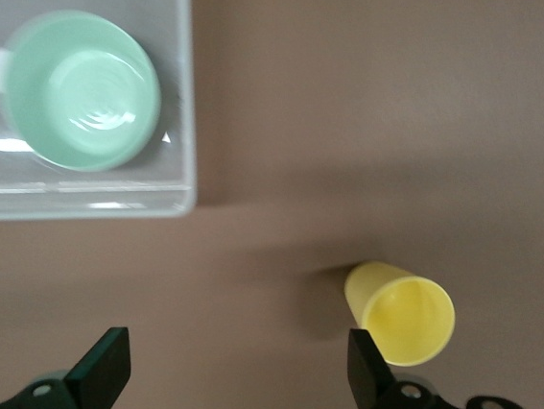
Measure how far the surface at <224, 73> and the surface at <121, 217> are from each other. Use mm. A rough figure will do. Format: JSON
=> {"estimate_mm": 165}
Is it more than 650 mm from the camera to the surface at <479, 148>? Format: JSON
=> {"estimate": false}
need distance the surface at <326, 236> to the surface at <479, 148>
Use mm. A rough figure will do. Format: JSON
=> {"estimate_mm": 178}
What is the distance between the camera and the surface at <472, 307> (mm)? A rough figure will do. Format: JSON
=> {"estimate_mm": 400}
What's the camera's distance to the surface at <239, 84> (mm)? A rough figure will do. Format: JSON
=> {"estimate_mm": 345}
